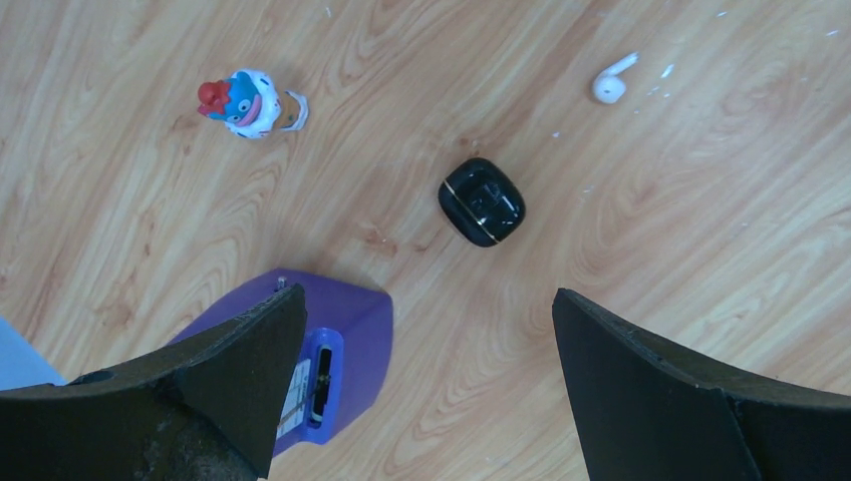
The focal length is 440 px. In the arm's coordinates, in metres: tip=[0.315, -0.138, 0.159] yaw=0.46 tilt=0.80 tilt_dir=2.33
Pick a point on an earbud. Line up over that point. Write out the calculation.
Earbud: at (610, 87)
Where the gripper would land: (489, 246)
Offset right in the picture ≈ 0.066 m
Offset up in the picture ≈ 0.095 m
Picture right, in the arm's axes = (cos(yaw), sin(yaw)) = (cos(0.46), sin(0.46)) = (0.896, 0.444)
Picture up, in the arm's axes = (-sin(yaw), cos(yaw)) = (-0.444, 0.896)
Move = offset right × picture right + offset up × picture up = 0.066 × (0.896, 0.444) + 0.095 × (-0.444, 0.896) = (0.017, 0.114) m
Goal = tip + move = (0.315, -0.138) + (0.017, 0.114) = (0.332, -0.024) m
Length of the move = √(0.017² + 0.114²) = 0.115 m
Already lined up (within 0.02 m)? 0.115 ≥ 0.02, so no
